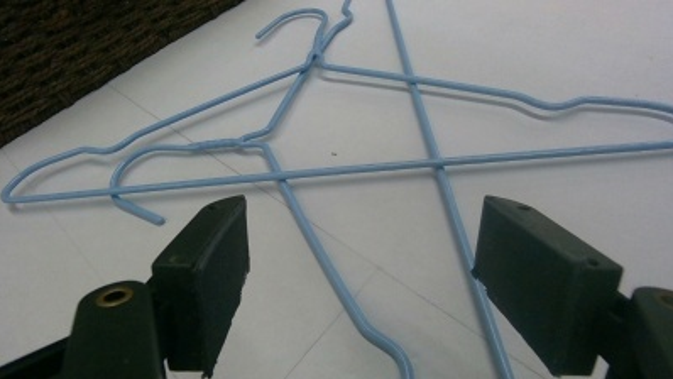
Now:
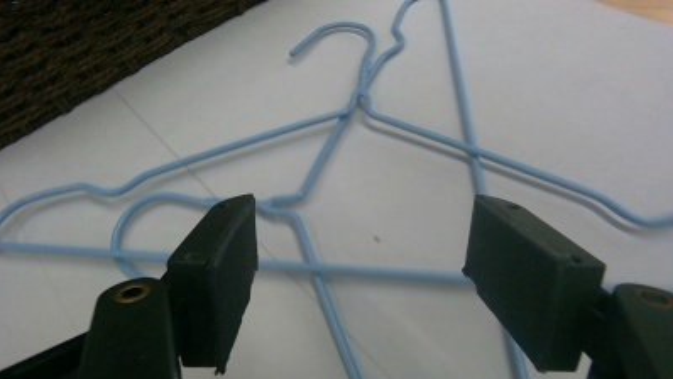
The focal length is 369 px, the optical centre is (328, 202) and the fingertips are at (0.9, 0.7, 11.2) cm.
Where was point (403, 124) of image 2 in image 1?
[352, 69]
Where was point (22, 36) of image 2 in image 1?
[30, 38]
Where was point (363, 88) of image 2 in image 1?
[318, 51]
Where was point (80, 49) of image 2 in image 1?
[78, 49]
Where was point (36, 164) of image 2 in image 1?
[44, 145]
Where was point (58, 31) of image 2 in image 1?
[59, 33]
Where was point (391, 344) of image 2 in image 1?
[349, 223]
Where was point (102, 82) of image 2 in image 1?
[98, 77]
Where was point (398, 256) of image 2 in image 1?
[352, 162]
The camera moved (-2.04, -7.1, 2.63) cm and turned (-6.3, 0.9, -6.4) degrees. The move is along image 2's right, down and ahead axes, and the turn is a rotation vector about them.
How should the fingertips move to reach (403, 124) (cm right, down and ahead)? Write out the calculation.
In image 1: (352, 69)
Lens distortion: small
With the camera's turn undone = (352, 69) rotated by (6.3, -0.9, 6.4) degrees = (365, 25)
Parallax in y = 25 − 124 = -99 px
Pixels from centre = 25 − 202 = -177 px
Depth = (focal length × move down − pixels from centre × move ahead) ÷ parallax = (369 × (-7.1) − (-177) × 2.63) ÷ (-99) = (-2619.9 − (-465.51)) ÷ (-99) = -2154.39 ÷ (-99) = 21.8 cm
Right of the camera = (x − centre x) × depth ÷ focal length = (403 − 328) × 21.8 ÷ 369 = 4.4 cm
Down from the camera = (y − centre y) × depth ÷ focal length = (124 − 202) × 21.8 ÷ 369 = -4.6 cm
Offset = (right, down, depth) − fingertips = (4.4, -4.6, 21.8) − (0.9, 0.7, 11.2) = (3.5, -5.3, 10.6) cm
Is that point where the fingertips would close? no
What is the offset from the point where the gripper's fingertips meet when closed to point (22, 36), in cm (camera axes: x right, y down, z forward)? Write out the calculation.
In image 1: (30, 38)
Lens distortion: small
With the camera's turn undone = (30, 38) rotated by (6.3, -0.9, 6.4) degrees = (25, -52)
Parallax in y = -52 − 36 = -88 px
Pixels from centre = -52 − 202 = -254 px
Depth = (focal length × move down − pixels from centre × move ahead) ÷ parallax = (369 × (-7.1) − (-254) × 2.63) ÷ (-88) = (-2619.9 − (-668.02)) ÷ (-88) = -1951.88 ÷ (-88) = 22.2 cm
Right of the camera ≈ -18.6 cm
Down from the camera ≈ -10.1 cm
Offset = (right, down, depth) − fingertips = (-18.6, -10.1, 22.2) − (0.9, 0.7, 11.2) = (-19.5, -10.8, 11.0) cm
Is that point where the fingertips would close? no
